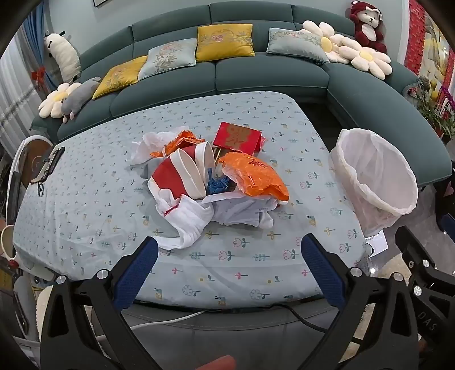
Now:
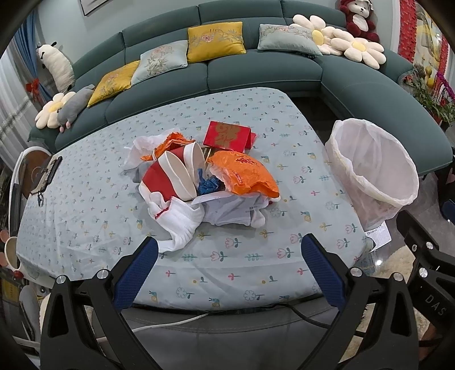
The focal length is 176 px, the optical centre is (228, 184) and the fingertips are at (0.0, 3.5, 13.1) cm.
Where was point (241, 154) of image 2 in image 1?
[252, 157]
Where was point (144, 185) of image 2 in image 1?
[153, 181]
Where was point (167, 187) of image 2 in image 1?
[178, 184]
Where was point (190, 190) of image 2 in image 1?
[200, 189]
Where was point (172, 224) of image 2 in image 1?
[181, 221]
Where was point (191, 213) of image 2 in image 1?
[201, 212]
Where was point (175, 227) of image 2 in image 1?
[184, 225]
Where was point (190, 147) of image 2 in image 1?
[202, 147]
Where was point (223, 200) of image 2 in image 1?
[234, 201]
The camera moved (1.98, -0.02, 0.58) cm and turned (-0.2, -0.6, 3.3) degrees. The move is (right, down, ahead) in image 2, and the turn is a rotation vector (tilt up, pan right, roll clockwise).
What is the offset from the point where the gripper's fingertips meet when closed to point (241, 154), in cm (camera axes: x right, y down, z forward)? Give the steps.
In image 1: (252, 157)
Lens distortion: too large to triangulate
Depth by eye ≈ 28.1 cm
Right of the camera = (x − centre x) × depth ÷ focal length = (241 − 228) × 28.1 ÷ 176 = 2.1 cm
Down from the camera = (y − centre y) × depth ÷ focal length = (154 − 184) × 28.1 ÷ 176 = -4.8 cm
Offset = (right, down, depth) − fingertips = (2.1, -4.8, 28.1) − (0.0, 3.5, 13.1) = (2.1, -8.3, 15.0) cm
Between the fingers? no
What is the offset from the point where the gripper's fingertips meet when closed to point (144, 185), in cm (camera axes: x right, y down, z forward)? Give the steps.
In image 1: (153, 181)
Lens distortion: too large to triangulate
Depth by eye ≈ 27.5 cm
Right of the camera ≈ -14.3 cm
Down from the camera ≈ 0.2 cm
Offset = (right, down, depth) − fingertips = (-14.3, 0.2, 27.5) − (0.0, 3.5, 13.1) = (-14.3, -3.3, 14.4) cm
Between the fingers? no
